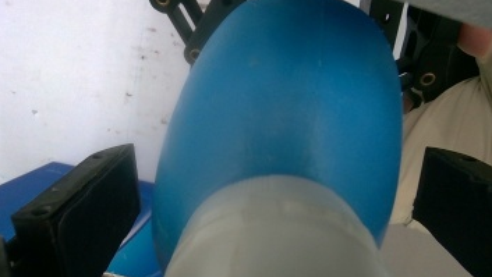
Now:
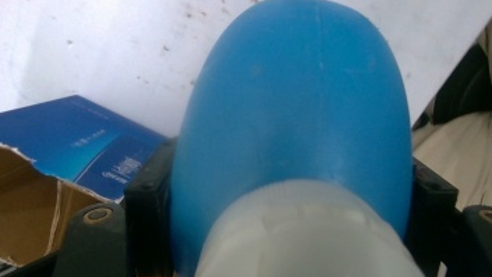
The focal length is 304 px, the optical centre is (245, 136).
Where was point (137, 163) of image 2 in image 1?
hidden
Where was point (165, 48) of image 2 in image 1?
[127, 94]
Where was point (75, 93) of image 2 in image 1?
[52, 161]
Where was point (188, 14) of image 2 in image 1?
[142, 56]
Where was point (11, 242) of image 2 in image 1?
out of view
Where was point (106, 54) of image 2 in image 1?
[72, 115]
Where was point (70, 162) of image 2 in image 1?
hidden
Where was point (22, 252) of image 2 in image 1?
out of view
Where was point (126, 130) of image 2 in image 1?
hidden
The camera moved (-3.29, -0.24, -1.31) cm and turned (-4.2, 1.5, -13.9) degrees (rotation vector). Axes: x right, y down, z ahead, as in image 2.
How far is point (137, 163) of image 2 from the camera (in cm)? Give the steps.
Same point in image 1: hidden, so can't triangulate
Depth by eye ≈ 30.7 cm
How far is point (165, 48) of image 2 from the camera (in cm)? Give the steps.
Same point in image 1: (127, 94)
Lens distortion: small
Corrected for the turn = (127, 94) rotated by (4.2, -1.5, 13.9) degrees = (132, 42)
Parallax in x = 132 - 165 = -33 px
Pixels from centre = 132 - 245 = -113 px
Depth = (focal length * move right - pixels from centre * move ahead) / parallax = (304 * (-3.29) - (-113) * (-1.31)) / (-33) = (-1000.16 - 148.03) / (-33) = -1148.19 / (-33) = 34.8 cm
